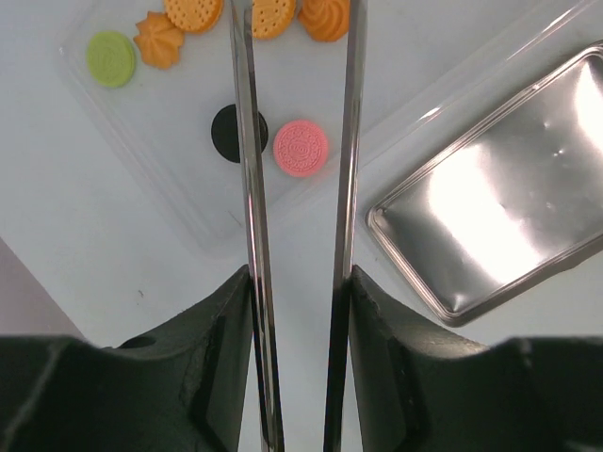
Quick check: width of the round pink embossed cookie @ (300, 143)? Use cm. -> roughly 4.3 cm
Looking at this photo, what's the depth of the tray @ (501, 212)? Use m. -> roughly 0.270 m
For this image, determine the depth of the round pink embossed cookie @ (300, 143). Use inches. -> roughly 11.3 in
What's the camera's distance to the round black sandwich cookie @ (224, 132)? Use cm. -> roughly 29.4 cm
